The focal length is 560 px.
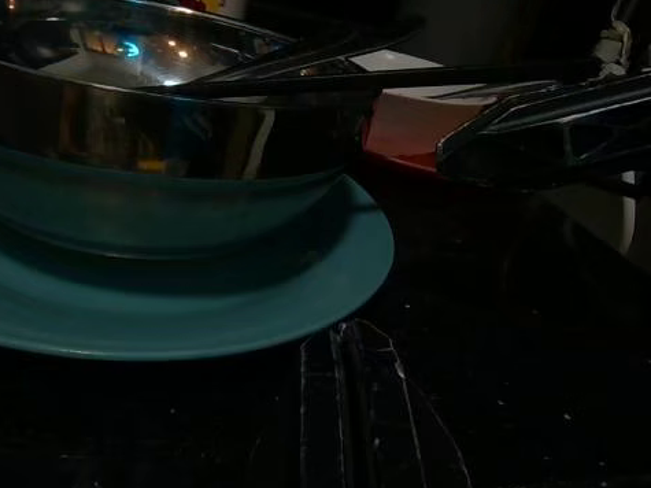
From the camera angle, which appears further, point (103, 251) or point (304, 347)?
point (103, 251)

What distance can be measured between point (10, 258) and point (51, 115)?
0.065m

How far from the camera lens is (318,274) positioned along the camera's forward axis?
0.207m

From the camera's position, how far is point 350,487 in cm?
7.0

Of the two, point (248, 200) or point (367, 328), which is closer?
point (367, 328)

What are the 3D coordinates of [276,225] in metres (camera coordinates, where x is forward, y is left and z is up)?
(0.203, 0.018, 0.007)

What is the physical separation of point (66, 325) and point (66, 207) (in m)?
0.034

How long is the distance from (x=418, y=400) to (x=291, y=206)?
119 millimetres

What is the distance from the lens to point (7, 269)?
0.575ft

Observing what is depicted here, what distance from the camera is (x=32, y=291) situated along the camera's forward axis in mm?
170

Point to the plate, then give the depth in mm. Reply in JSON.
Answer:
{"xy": [137, 305], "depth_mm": 177}

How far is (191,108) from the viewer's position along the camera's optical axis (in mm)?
144

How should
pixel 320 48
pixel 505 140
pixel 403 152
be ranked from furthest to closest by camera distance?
pixel 403 152 > pixel 320 48 > pixel 505 140

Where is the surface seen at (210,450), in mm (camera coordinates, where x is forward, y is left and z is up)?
(141, 30, -53)

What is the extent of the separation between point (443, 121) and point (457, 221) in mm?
73

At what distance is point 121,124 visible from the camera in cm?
14.2

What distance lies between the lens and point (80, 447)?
13.1cm

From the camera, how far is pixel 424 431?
0.252 feet
